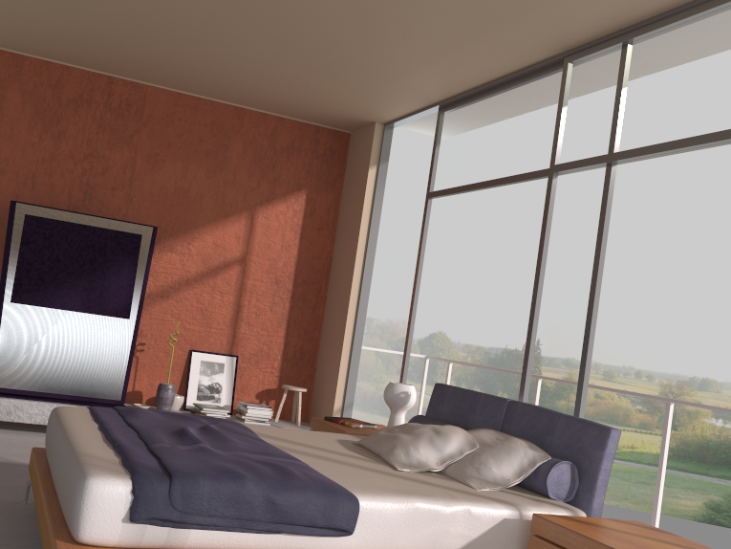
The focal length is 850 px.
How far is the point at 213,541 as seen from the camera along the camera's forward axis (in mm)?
3107

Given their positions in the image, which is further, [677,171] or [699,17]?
[677,171]

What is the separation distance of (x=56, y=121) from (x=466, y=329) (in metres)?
18.3

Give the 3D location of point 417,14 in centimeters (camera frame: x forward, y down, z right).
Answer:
(519, -158, 31)

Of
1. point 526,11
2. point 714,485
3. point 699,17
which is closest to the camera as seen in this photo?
point 699,17

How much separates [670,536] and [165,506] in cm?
205

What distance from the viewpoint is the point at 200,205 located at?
7.80 m

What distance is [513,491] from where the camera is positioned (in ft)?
13.1

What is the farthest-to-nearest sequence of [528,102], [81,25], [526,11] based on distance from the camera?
1. [528,102]
2. [81,25]
3. [526,11]

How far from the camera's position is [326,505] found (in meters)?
3.25

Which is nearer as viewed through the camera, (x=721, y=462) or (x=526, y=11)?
(x=526, y=11)

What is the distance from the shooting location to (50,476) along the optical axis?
155 inches

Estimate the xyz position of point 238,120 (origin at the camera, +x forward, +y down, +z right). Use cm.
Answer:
(795, -145, -120)

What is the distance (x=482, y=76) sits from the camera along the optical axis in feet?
20.3

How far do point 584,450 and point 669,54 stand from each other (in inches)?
104

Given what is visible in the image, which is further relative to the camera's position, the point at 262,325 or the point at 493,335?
the point at 493,335

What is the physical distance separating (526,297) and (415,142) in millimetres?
5661

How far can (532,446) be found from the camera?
13.6 feet

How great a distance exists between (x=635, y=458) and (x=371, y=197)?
17574 mm

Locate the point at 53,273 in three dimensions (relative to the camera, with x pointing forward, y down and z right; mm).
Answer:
(6863, -12, -2570)

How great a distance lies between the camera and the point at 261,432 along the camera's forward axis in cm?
469

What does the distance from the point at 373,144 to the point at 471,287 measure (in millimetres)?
16997

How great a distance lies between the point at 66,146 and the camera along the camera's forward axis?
7311 millimetres
